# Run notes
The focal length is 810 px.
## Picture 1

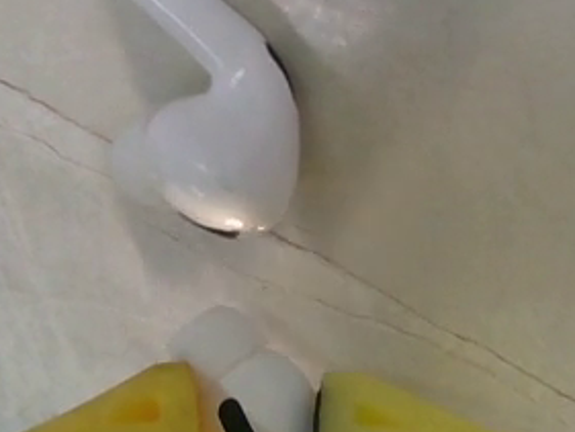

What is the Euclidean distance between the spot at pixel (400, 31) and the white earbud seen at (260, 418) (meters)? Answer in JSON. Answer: {"result_m": 0.042}
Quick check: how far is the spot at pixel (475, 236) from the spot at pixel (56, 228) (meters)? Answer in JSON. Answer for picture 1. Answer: {"result_m": 0.059}
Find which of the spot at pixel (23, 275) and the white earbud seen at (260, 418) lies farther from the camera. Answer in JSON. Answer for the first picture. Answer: {"result": "spot at pixel (23, 275)"}
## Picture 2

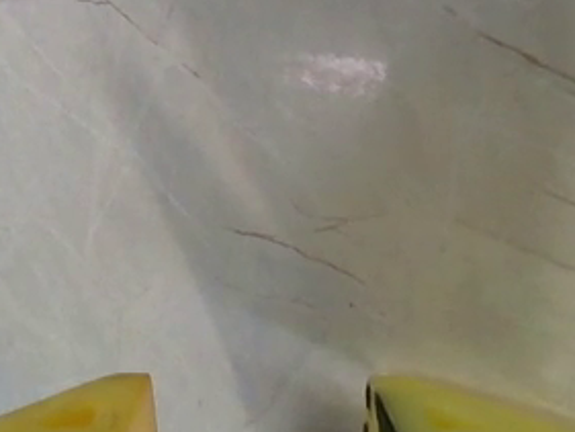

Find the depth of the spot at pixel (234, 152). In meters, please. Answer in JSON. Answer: {"result_m": 0.096}
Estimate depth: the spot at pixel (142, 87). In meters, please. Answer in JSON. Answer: {"result_m": 0.099}
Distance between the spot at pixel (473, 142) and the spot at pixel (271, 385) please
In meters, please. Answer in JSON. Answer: {"result_m": 0.050}
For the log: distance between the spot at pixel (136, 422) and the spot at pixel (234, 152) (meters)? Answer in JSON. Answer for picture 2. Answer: {"result_m": 0.032}
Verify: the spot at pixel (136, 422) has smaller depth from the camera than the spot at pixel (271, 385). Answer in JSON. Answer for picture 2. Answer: {"result": true}
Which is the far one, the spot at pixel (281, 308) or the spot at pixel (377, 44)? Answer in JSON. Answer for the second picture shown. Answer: {"result": "spot at pixel (281, 308)"}
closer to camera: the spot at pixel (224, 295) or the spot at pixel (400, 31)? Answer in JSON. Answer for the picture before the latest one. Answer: {"result": "spot at pixel (400, 31)"}
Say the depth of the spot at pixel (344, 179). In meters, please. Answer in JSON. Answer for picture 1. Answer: {"result_m": 0.089}
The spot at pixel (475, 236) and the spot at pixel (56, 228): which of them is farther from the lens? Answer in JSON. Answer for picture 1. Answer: {"result": "spot at pixel (56, 228)"}
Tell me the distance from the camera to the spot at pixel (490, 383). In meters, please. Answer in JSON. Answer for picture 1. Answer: {"result_m": 0.095}
